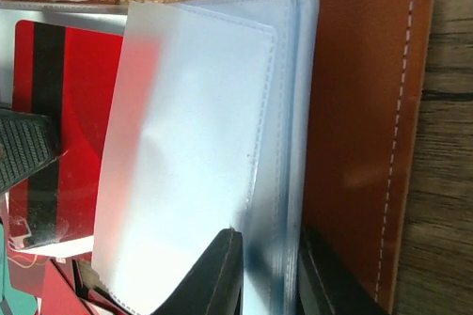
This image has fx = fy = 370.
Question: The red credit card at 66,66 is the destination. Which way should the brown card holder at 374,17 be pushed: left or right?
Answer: left

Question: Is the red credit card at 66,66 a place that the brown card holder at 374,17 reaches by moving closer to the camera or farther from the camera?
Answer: farther

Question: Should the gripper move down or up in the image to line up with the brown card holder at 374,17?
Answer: up

